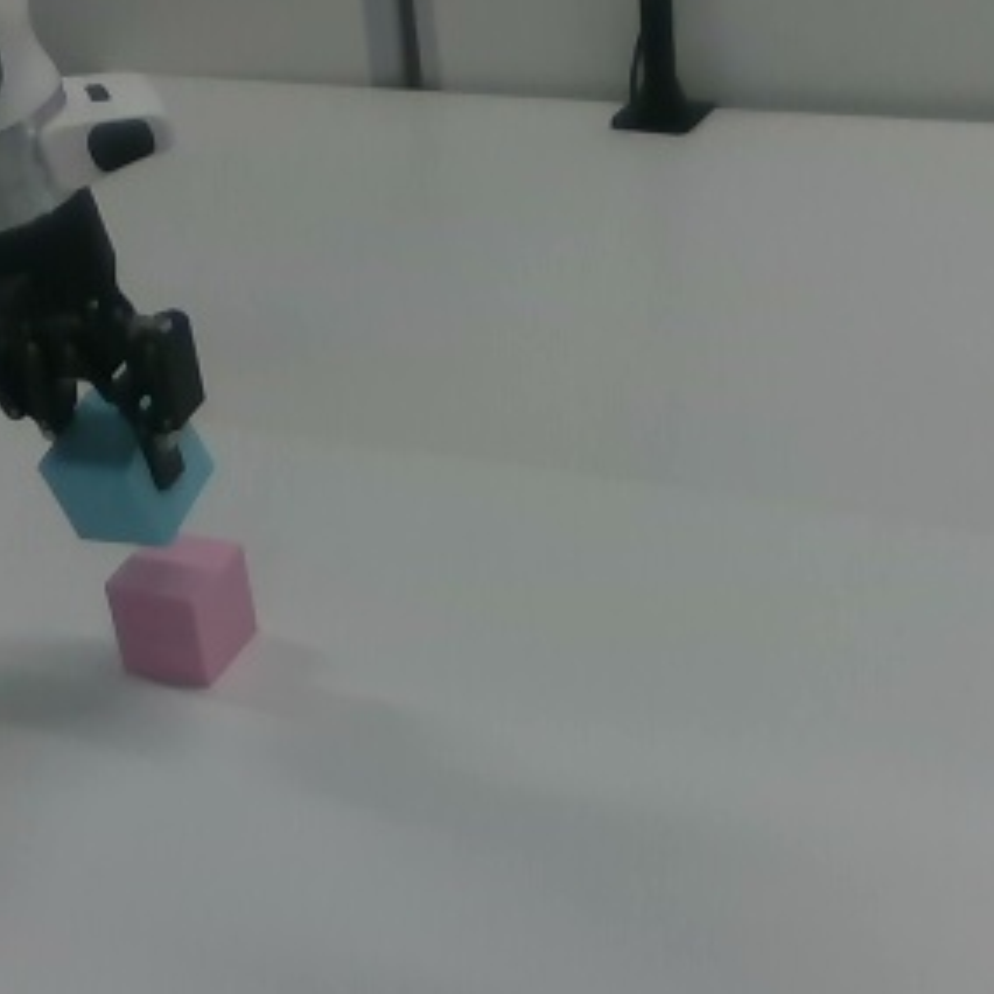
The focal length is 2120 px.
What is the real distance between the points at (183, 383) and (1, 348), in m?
0.107
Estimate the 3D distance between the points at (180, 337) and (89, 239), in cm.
6.7
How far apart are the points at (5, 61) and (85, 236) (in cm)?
10.1
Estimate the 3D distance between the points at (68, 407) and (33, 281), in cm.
12.2
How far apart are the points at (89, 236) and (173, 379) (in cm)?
8.4
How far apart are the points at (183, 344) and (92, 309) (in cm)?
4.9
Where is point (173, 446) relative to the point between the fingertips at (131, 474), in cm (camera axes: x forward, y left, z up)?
-3.6, -2.6, 1.4
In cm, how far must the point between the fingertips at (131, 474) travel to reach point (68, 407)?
5.0
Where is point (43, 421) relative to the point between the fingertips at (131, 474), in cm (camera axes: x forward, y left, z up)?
-1.6, 4.6, 2.8
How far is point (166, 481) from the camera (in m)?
1.135
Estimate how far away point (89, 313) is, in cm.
107.5
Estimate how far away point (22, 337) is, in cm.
111.1
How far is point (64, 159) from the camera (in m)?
1.020
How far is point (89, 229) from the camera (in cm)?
105.9
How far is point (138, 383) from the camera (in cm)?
110.9
